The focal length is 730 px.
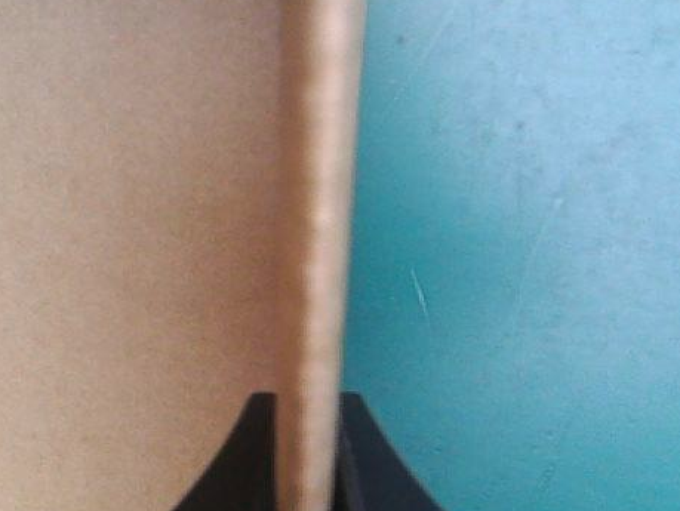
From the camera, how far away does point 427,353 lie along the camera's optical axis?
172 millimetres

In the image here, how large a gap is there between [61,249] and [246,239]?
0.044m

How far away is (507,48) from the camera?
15.5cm

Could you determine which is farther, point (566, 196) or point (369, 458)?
point (566, 196)

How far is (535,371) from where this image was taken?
17.2 cm

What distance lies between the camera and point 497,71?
0.156m

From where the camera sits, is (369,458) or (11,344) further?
(11,344)

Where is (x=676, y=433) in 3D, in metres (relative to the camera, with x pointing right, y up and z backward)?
(0.077, -0.041, -0.174)

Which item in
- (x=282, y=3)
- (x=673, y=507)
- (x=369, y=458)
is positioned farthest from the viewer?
(x=673, y=507)

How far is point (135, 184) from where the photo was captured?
0.532 feet

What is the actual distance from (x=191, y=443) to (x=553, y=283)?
9.3 cm

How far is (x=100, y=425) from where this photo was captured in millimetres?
178

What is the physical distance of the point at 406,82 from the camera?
0.158 metres

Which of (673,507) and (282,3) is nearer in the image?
(282,3)

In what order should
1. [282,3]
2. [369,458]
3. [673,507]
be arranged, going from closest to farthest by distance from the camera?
[369,458]
[282,3]
[673,507]

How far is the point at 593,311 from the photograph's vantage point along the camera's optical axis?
0.168m

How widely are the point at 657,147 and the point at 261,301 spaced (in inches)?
3.58

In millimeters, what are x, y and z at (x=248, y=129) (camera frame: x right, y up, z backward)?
(-20, 27, -157)

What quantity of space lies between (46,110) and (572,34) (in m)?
0.113

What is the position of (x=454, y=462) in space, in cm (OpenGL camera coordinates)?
(2.7, -5.0, -17.9)

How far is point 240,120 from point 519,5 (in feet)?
0.204

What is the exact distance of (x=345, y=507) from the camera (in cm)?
8.7

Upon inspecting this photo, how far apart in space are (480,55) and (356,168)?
0.114 feet
